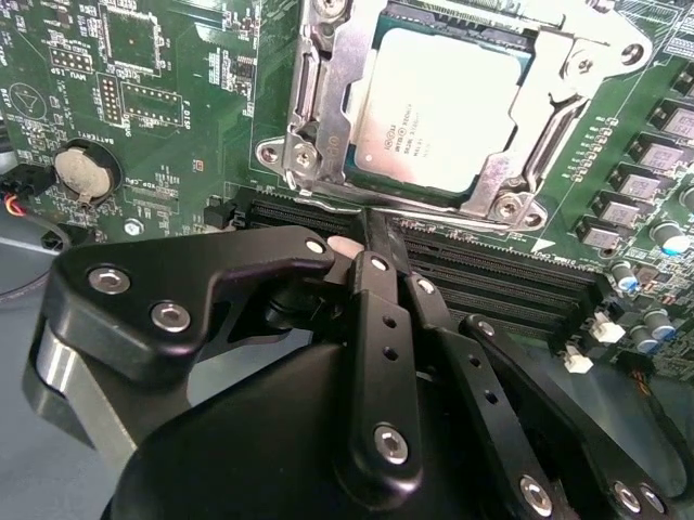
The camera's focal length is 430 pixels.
If you stretched a string from the spot at column 563, row 179 straight to the spot at column 550, row 150, how long would it be in centimeters? Approximately 1.5 centimeters.
Estimate depth: the spot at column 550, row 150. Answer in centimeters. Approximately 13.2 centimeters.
For the spot at column 182, row 223 and the spot at column 178, row 365, how much farther from the camera is the first in centimeters? Approximately 10.5 centimeters.
Which is closer to the camera if you compare the spot at column 570, row 142 and the spot at column 563, row 330? The spot at column 570, row 142.
What's the z-distance of the spot at column 563, row 179 from the camera in centimeters? Approximately 14.2 centimeters.
Give the depth of the spot at column 267, row 247 relative to the camera. Answer in centimeters. Approximately 10.1 centimeters.
Let me check the distance from the spot at column 178, row 365 to the spot at column 182, row 223. Answer in centimeters. Approximately 11.7 centimeters.
How far is the spot at column 570, row 142 located from the spot at column 267, row 247 in centimeters? Approximately 10.1 centimeters.
